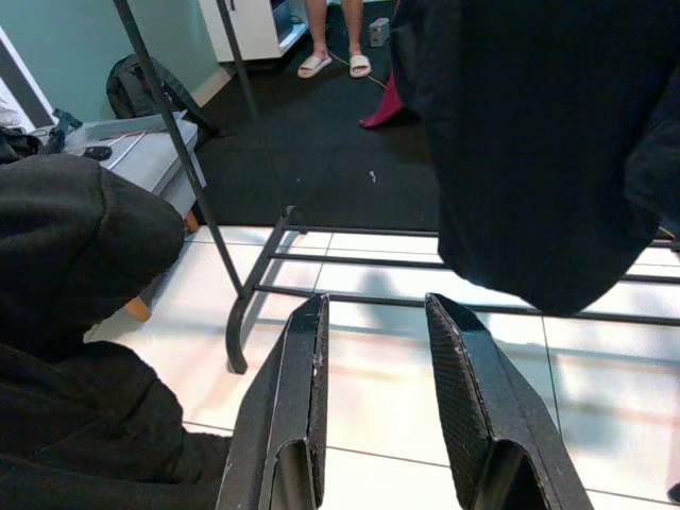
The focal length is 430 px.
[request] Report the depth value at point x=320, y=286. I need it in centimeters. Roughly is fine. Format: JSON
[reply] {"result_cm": 107}
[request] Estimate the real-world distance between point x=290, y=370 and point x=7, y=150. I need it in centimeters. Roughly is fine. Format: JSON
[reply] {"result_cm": 113}
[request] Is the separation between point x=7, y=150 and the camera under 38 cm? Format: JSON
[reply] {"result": false}
